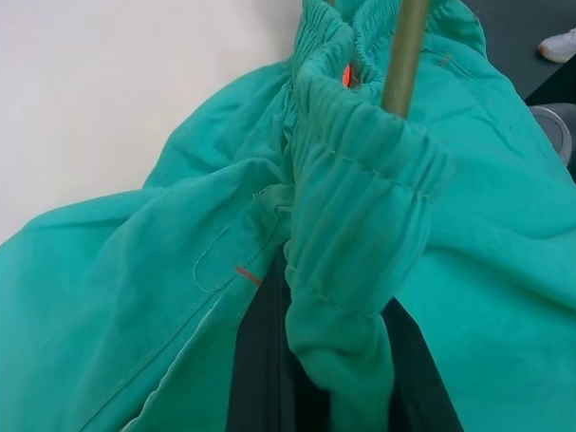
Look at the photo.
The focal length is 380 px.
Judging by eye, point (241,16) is 248 mm from the camera.
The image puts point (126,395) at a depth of 93 mm.
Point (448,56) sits 158 mm from the camera.
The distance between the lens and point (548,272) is 104 mm.
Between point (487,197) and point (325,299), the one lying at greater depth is point (487,197).
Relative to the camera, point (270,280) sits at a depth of 70 mm.
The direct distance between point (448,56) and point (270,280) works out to 138 mm.
